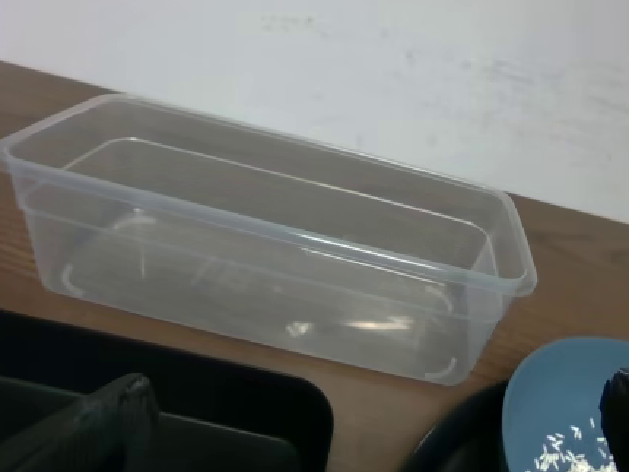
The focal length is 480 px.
How far forward until the jaws are level with the shallow black tray at (3,364)?
[a] 11.9 cm
[b] 20.3 cm
Answer:
[a]
How far laterally do the gripper fingers have to travel to be aligned with the shallow black tray at (3,364)?
[a] 19.9 cm to the right
[b] 19.9 cm to the left
Answer:
[b]
